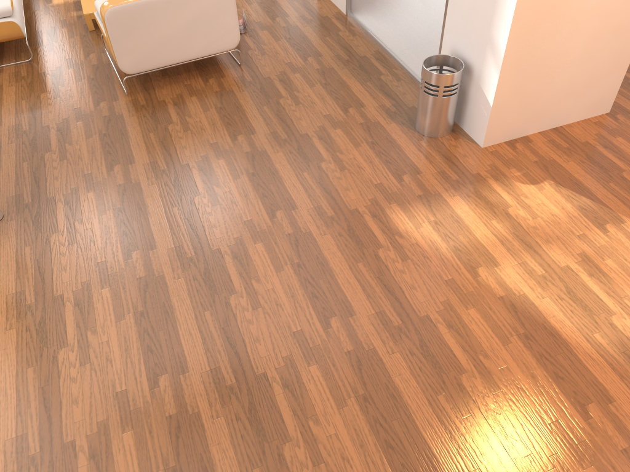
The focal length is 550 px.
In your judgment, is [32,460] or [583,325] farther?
[583,325]

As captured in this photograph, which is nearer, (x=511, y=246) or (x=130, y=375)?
(x=130, y=375)

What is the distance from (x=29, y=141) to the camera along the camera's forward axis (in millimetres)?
3635

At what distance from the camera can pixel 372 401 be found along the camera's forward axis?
89.0 inches

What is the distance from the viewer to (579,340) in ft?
7.99

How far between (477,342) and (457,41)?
6.32ft

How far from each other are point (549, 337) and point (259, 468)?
1.39 metres

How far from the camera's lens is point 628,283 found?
2.65 metres

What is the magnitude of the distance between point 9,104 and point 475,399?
12.2 feet

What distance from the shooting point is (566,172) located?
3.25 meters

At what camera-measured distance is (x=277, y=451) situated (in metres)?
2.12

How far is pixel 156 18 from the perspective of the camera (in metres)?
3.70

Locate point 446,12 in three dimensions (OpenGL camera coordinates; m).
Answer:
(0.82, 1.40, -3.41)

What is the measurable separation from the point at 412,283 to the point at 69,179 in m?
2.16

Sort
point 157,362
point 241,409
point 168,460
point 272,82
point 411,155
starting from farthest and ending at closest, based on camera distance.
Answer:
1. point 272,82
2. point 411,155
3. point 157,362
4. point 241,409
5. point 168,460

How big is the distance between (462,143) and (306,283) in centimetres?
150

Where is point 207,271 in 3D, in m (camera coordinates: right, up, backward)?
(-0.55, -0.18, -2.78)

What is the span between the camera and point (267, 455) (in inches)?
83.3

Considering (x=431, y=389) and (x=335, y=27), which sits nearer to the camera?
(x=431, y=389)

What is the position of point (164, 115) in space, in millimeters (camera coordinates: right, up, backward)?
(-1050, 844, -3808)

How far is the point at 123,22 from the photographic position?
362 cm

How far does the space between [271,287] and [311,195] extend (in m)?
0.71

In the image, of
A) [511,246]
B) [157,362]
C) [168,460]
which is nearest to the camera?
[168,460]
